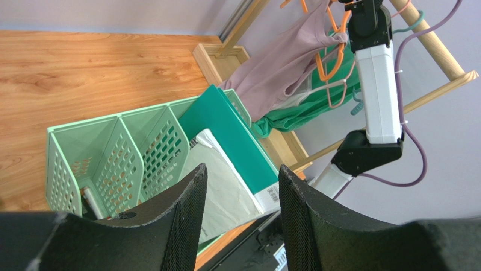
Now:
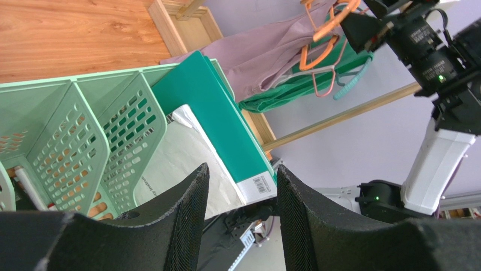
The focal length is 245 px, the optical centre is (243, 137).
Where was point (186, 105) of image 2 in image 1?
[207, 129]
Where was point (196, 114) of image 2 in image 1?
[216, 135]
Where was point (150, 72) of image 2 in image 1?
[178, 104]
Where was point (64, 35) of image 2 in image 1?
[119, 84]
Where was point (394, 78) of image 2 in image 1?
[421, 83]
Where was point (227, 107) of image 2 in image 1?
[239, 127]
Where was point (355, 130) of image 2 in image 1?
hidden
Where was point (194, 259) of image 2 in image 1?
on the gripper
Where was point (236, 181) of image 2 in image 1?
[253, 192]
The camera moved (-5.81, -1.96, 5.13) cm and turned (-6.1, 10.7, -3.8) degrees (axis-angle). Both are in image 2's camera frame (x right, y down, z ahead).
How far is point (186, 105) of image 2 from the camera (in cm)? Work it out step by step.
Match in image 1: (207, 129)
Lens distortion: small
Without the rotation = (207, 129) rotated by (6.1, -10.7, 3.8) degrees = (159, 98)
Disparity in x = 159 − 186 = -27 px
Pixels from centre = 159 − 243 = -84 px
Depth = (focal length × move right − pixels from centre × move ahead) ÷ disparity = (245 × (-5.81) − (-84) × 5.13) ÷ (-27) = (-1423.45 − (-430.92)) ÷ (-27) = -992.53 ÷ (-27) = 36.8 cm
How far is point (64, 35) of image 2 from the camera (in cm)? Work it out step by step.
Match in image 1: (119, 84)
Lens distortion: small
Without the rotation = (119, 84) rotated by (6.1, -10.7, 3.8) degrees = (55, 36)
Disparity in x = 55 − 64 = -9 px, too small to triangulate
Depth by eye ≈ 52.5 cm
